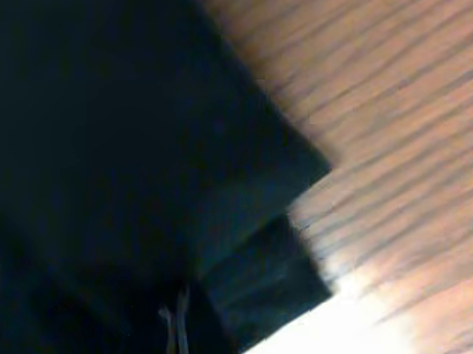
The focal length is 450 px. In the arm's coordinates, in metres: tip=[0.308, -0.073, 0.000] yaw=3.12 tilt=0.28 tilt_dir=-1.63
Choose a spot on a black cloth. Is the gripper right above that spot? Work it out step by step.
Black cloth: at (16, 151)
Spot straight below the gripper: (170, 286)
Error right in the image ≈ -0.036 m
Error up in the image ≈ 0.033 m
Image right, in the arm's axes = (cos(yaw), sin(yaw)) = (cos(3.12), sin(3.12)) = (-1.000, 0.022)
Image up, in the arm's axes = (-sin(yaw), cos(yaw)) = (-0.022, -1.000)
Move = error right * image right + error up * image up = -0.036 * (-1.000, 0.022) + 0.033 * (-0.022, -1.000) = (0.035, -0.034) m
Goal = tip + move = (0.308, -0.073) + (0.035, -0.034) = (0.343, -0.107) m
Distance to move = sqrt(0.035^2 + (-0.034)^2) = 0.049 m
Lined up (within 0.02 m)? 0.049 >= 0.02, so no
